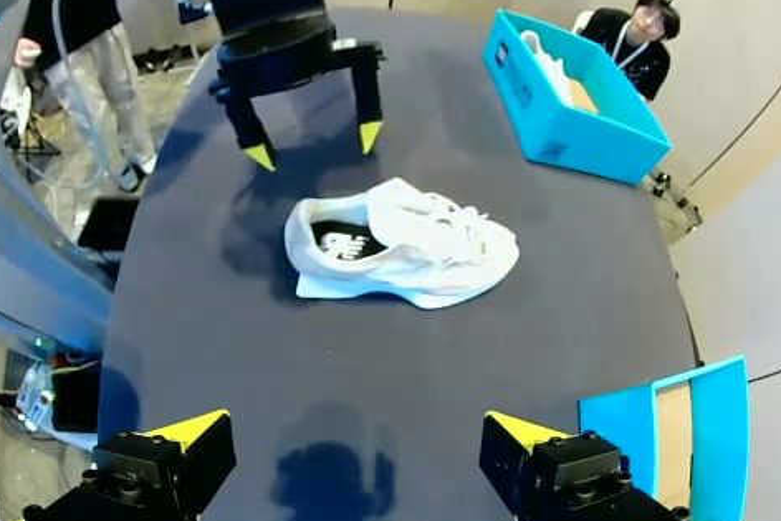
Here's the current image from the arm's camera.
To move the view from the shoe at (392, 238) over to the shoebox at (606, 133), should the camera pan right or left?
Right

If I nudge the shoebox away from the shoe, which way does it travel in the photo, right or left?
Right

